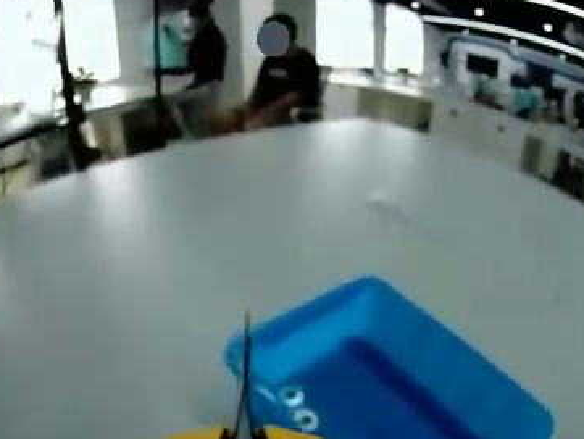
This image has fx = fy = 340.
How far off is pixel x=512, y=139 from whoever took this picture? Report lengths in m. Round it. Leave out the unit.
2.0
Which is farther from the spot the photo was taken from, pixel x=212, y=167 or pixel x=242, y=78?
pixel x=242, y=78
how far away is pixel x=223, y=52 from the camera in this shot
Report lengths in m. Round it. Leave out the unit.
2.2
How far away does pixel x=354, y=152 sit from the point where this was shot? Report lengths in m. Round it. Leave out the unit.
0.7
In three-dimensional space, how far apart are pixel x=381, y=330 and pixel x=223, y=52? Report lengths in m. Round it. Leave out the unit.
2.4
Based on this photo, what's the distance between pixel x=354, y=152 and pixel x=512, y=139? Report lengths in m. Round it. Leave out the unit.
1.9
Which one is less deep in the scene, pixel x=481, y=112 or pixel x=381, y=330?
pixel x=381, y=330
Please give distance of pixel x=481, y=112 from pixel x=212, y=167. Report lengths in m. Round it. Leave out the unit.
2.2
